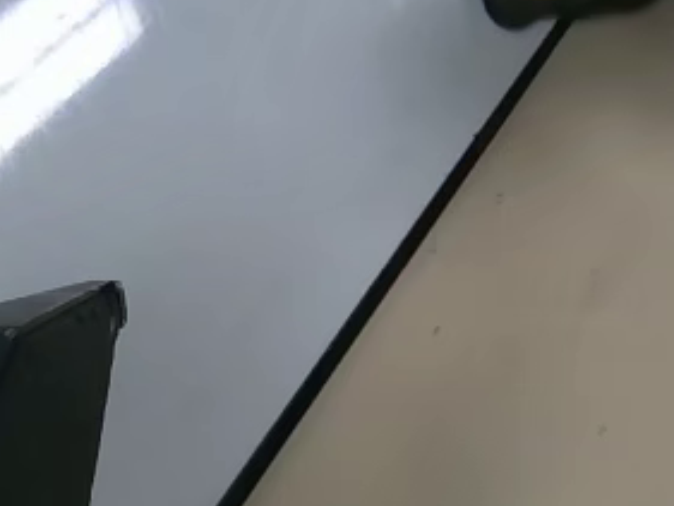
farther object (the surface at (360, 334) | the surface at (15, 360))	The surface at (360, 334)
the surface at (197, 173) camera depth	21.4 cm
dist the surface at (339, 214) to the surface at (622, 224)	7.4 cm
the surface at (339, 214) depth (from camera)	23.2 cm
the surface at (622, 224) range from camera	24.3 cm
the surface at (313, 312) depth value	22.1 cm
